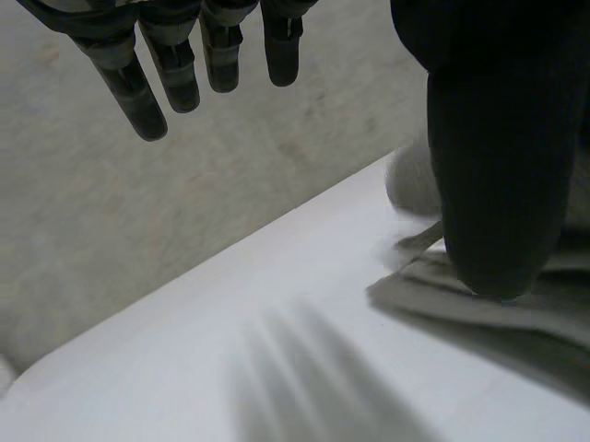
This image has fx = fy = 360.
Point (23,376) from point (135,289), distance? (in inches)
8.2
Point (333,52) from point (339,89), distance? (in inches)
2.7
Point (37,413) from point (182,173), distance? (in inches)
15.6
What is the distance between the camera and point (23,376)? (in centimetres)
57.3
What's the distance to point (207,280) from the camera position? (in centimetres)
56.8
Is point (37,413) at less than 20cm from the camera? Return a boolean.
False
